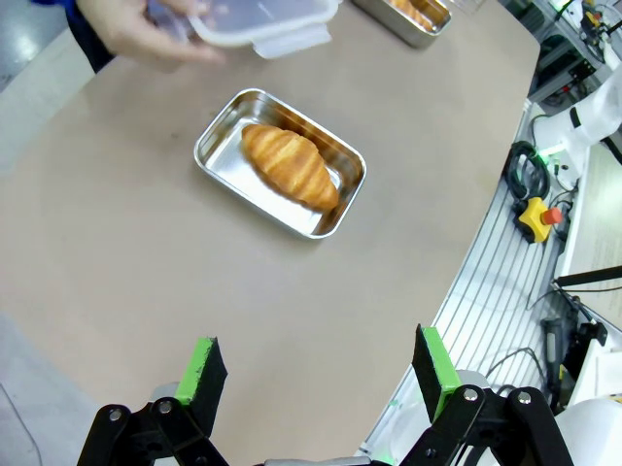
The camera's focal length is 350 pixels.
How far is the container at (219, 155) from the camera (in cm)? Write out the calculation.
Physical span ≈ 20.1 cm
Opposite edges: (214, 119), (349, 206)
Span in pixels = √((349 − 214)² + (206 − 119)²) = 161 px
Distance from the camera = focal length × physical span ÷ span in pixels = 350 × 20.1 ÷ 161 = 43.7 cm
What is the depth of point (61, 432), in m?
0.305
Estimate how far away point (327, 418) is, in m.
0.410
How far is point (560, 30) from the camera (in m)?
1.132
